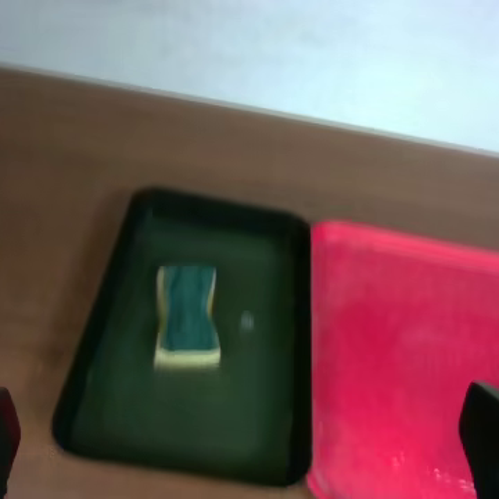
Are the gripper fingertips closer than 10 centimeters to the sponge at (187, 347)? -> nope
How far is the dark tray at (215, 422) displaced sideways from the gripper fingers? -> 2.2 centimeters left
What is the up/down distance the TCP must travel in the tool frame to align with the dark tray at (215, 422)? -> 21.4 centimeters down
How far does the arm still need to advance before the fingertips are even with the dark tray at (215, 422)? -> 19.6 centimeters
